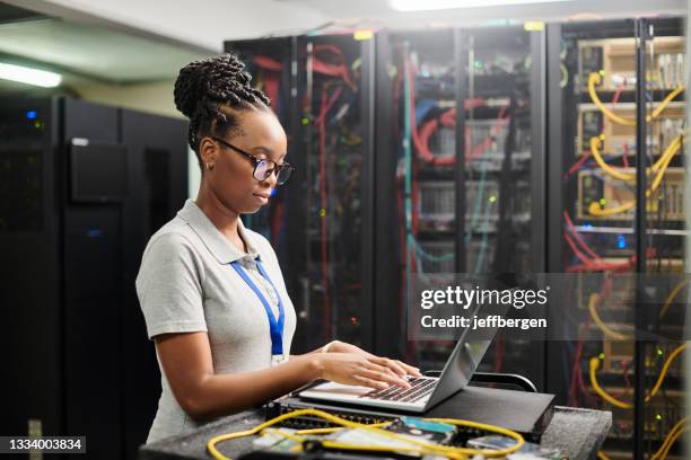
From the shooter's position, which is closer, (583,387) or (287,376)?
(287,376)

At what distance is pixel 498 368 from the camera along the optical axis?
3270 mm

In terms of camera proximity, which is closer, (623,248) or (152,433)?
(152,433)

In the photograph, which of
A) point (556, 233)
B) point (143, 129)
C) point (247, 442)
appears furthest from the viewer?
point (143, 129)

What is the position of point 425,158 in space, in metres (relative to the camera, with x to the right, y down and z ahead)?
(0.37, -0.33, 3.30)

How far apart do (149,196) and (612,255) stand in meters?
2.49

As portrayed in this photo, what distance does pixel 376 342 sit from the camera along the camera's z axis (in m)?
3.29

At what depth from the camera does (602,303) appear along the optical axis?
122 inches

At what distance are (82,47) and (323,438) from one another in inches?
153

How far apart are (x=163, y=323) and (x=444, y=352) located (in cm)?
219

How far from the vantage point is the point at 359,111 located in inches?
130

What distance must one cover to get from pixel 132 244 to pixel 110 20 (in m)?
1.20

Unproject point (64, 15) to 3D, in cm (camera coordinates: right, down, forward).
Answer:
(-125, -96, 319)

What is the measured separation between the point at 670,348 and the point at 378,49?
5.95 ft

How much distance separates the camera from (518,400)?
4.21 feet

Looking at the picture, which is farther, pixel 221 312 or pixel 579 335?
pixel 579 335

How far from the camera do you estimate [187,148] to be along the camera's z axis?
446cm

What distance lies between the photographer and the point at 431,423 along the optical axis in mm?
1099

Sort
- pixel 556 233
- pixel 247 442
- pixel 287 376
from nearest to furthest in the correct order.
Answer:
pixel 247 442
pixel 287 376
pixel 556 233

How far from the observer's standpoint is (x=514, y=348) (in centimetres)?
327

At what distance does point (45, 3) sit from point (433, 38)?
1.67m

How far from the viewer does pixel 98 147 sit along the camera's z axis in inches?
141

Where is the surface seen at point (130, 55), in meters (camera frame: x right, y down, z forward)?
(-1.37, -1.11, 4.54)
